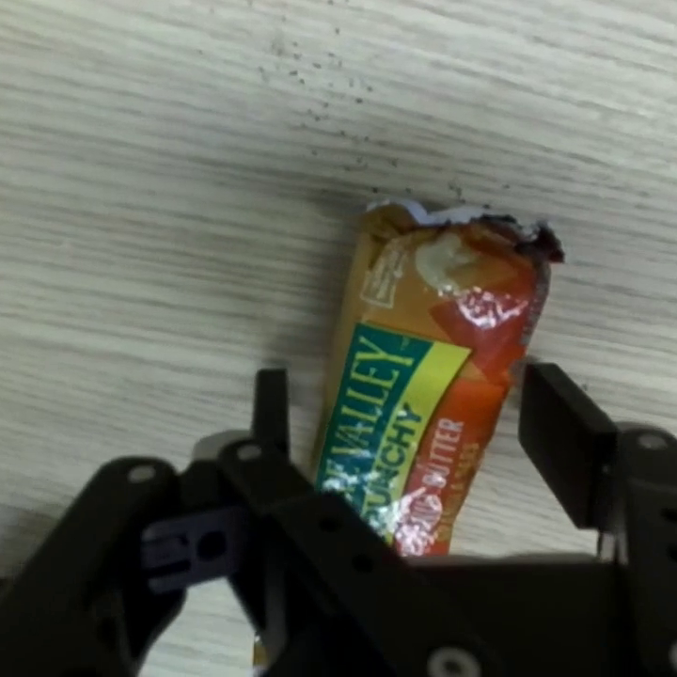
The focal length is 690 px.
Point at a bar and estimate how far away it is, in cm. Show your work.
Position in the image: (423, 381)
Edges: (334, 336), (503, 401)
Apparent size = √((503 − 334)² + (401 − 336)²) = 181 px
True size ≈ 3.9 cm
Depth = focal length × true size ÷ apparent size = 690 × 3.9 ÷ 181 = 14.9 cm
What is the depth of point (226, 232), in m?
0.167
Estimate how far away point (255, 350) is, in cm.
17.5
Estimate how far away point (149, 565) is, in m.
0.109
